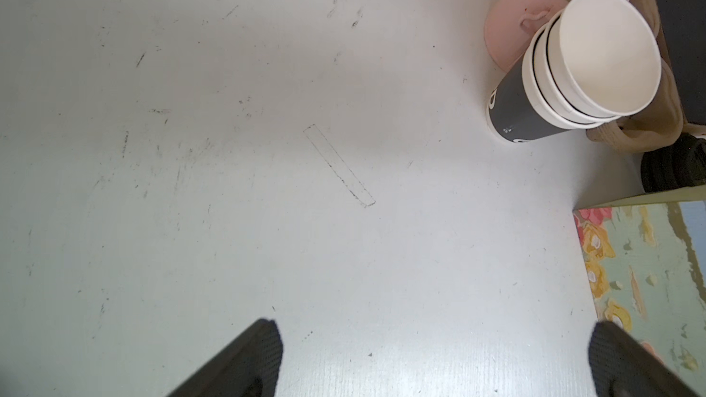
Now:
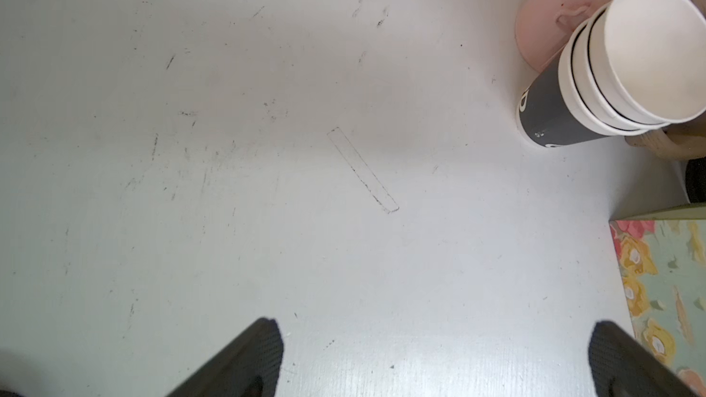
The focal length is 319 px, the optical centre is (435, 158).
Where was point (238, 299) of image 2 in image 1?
[214, 294]
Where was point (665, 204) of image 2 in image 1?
[623, 194]
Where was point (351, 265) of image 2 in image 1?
[329, 258]
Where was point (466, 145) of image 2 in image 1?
[439, 141]
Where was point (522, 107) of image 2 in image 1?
[491, 105]
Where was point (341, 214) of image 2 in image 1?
[318, 209]
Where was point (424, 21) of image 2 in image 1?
[397, 22]
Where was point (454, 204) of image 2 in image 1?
[428, 197]
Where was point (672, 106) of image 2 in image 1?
[621, 101]
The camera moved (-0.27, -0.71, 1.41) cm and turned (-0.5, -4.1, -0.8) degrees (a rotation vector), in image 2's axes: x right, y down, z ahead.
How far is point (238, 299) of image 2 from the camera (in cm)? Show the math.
In image 1: (214, 294)
Lens distortion: small, but non-square pixels can throw off triangulation
Estimated depth ≈ 24.9 cm
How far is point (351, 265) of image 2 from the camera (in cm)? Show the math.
In image 1: (329, 258)
Lens distortion: small
Without the rotation = (329, 258) rotated by (0.5, 4.1, 0.8) degrees = (353, 252)
Disparity in y = 252 - 265 = -13 px
Pixels from centre = 252 - 158 = 94 px
Depth = (focal length × move down - pixels from centre × move ahead) / disparity = (319 × (-0.71) - 94 × 1.41) / (-13) = (-226.49 - 132.54) / (-13) = -359.03 / (-13) = 27.6 cm
